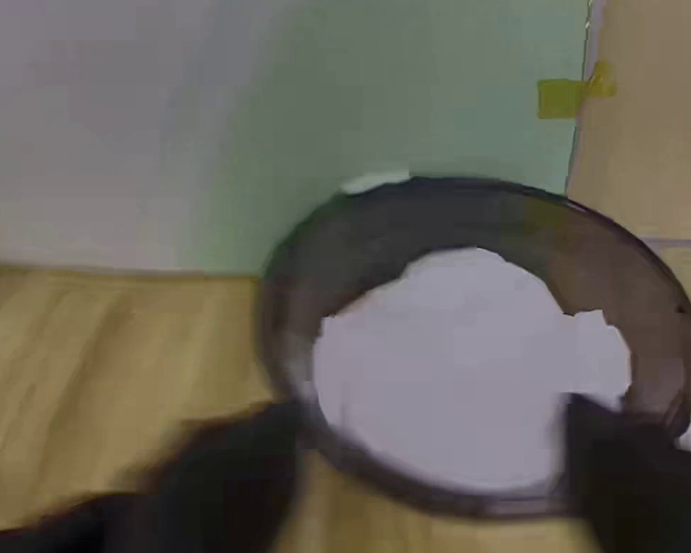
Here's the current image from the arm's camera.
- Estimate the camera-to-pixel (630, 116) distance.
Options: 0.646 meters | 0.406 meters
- 0.406 meters
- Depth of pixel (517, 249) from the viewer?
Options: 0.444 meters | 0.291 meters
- 0.444 meters
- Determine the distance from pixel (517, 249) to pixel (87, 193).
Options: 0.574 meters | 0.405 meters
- 0.574 meters
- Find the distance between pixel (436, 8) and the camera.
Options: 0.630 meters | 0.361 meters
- 0.361 meters
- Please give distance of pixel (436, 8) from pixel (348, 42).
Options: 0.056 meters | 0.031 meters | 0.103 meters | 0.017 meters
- 0.103 meters
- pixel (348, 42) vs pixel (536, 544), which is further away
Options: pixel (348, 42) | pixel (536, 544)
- pixel (348, 42)
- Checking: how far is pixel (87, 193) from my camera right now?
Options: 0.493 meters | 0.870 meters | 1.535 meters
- 0.493 meters
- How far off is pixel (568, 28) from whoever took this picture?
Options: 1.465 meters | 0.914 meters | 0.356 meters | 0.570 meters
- 0.356 meters
